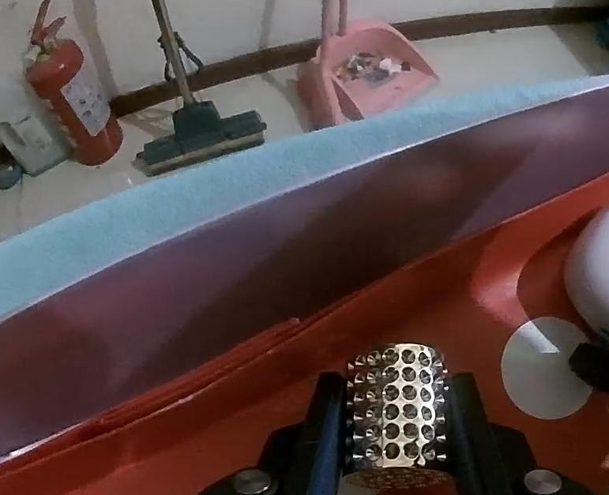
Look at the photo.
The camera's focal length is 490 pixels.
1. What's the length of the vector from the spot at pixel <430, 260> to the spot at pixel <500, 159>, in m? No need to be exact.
0.03 m
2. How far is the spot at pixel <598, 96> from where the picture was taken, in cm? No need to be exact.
10 cm
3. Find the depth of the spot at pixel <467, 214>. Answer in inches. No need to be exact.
5 in
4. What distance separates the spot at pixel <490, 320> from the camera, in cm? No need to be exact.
14 cm
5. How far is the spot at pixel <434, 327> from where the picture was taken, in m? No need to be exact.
0.14 m
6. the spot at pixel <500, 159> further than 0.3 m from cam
nope
